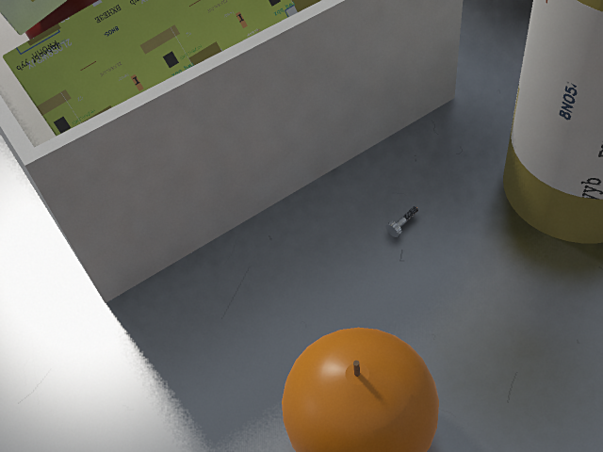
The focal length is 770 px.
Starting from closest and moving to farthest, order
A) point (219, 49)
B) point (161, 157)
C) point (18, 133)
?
point (18, 133) → point (161, 157) → point (219, 49)

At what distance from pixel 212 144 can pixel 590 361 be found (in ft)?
0.735

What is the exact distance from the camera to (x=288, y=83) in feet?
1.347

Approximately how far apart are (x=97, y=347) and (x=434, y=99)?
25.9 cm

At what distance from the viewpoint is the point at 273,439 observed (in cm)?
38.4

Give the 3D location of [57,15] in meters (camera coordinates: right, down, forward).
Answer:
(-0.164, -0.141, 0.517)

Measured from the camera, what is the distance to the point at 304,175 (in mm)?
473

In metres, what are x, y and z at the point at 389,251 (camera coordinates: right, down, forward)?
(0.051, 0.015, 0.444)

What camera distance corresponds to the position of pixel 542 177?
1.349 feet

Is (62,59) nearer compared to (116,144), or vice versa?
(116,144)

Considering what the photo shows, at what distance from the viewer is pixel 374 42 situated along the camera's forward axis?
429 mm

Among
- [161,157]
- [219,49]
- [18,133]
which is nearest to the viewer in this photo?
[18,133]

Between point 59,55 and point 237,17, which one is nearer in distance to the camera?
point 59,55

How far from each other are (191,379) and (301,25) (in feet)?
0.630

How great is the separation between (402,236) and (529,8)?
0.223 m

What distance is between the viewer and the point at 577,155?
15.11 inches

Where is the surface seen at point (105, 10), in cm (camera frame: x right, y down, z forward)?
(-10.2, -11.2, 40.3)

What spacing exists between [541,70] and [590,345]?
143mm

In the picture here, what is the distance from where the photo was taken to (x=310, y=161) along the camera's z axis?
1.531ft

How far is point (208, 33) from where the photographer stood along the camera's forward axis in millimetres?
423

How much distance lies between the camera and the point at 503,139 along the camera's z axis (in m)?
0.487

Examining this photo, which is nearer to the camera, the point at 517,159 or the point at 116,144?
the point at 116,144
